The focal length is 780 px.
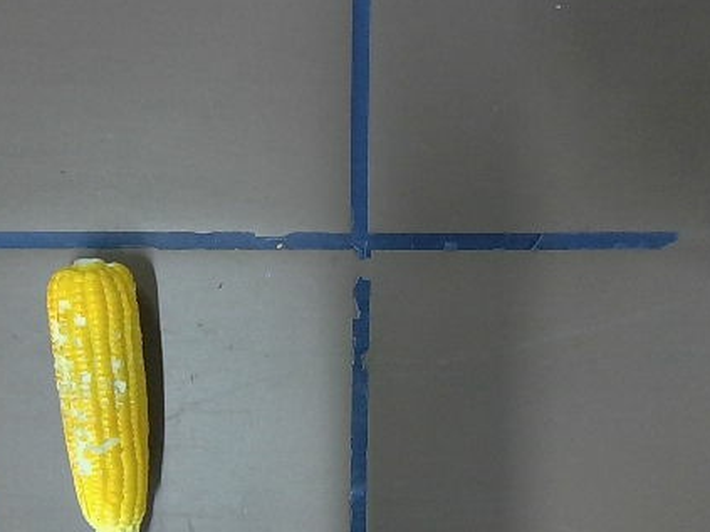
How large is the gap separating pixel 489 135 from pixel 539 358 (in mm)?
138

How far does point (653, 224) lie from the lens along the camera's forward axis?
0.47m

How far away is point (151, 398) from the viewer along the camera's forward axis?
1.554 ft

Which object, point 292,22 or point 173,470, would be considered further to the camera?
point 173,470

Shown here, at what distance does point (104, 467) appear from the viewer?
443mm

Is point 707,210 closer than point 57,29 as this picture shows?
No

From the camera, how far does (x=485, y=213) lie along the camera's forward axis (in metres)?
0.47

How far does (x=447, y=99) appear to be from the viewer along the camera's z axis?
1.505 ft

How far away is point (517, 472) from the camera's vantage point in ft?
1.60

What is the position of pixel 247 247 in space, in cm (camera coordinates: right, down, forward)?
(-6.4, -1.1, 46.4)

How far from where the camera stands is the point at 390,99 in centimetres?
45.7

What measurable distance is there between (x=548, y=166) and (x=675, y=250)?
9.2cm

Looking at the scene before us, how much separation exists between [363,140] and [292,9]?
0.08m

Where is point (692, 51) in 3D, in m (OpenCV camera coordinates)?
(0.191, -0.121, 0.461)

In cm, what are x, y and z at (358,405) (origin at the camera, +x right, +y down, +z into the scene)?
(0.2, 8.6, 47.9)

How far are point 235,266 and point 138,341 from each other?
73 millimetres

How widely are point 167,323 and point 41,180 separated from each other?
112 millimetres

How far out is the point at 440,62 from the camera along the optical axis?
0.46 metres

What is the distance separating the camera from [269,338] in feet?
1.55

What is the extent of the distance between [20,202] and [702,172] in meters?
0.40
